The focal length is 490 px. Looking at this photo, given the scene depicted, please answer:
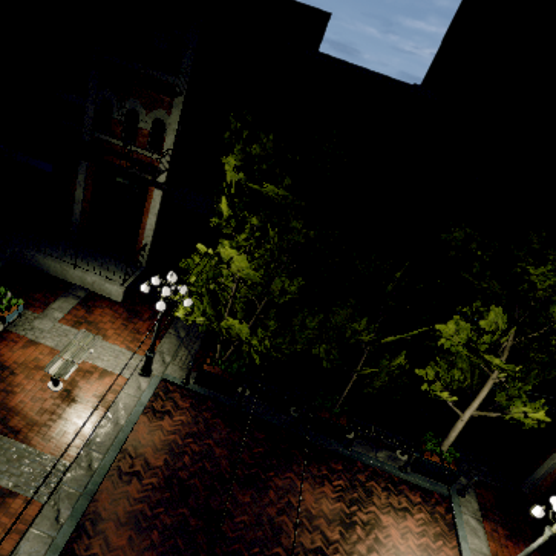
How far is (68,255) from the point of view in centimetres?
1819

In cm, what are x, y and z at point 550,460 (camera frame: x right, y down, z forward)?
(846, 585, 1627)

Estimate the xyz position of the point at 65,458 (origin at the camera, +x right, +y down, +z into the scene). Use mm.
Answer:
(-5271, 4430, 10966)

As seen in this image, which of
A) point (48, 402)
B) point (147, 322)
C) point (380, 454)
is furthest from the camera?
point (147, 322)

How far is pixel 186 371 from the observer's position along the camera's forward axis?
15582mm

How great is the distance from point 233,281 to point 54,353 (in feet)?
19.4

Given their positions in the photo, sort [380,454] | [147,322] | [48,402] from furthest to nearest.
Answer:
[147,322] → [380,454] → [48,402]

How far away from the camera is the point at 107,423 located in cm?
1243

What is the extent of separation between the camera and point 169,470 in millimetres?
12022

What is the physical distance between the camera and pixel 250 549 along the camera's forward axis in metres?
11.0

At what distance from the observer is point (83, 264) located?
59.1 ft

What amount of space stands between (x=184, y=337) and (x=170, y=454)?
17.6ft

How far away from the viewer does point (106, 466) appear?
11209 mm

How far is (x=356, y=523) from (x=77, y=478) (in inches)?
296

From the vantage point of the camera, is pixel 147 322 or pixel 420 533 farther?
pixel 147 322

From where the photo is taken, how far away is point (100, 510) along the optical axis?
1026cm

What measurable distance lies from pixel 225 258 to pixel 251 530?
6.91 metres

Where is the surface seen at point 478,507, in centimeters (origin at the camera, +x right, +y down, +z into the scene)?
(602, 705, 1513)

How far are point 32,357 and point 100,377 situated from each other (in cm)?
209

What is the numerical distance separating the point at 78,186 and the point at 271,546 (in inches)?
569

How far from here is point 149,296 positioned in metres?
18.7

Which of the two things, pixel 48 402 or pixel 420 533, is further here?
pixel 420 533
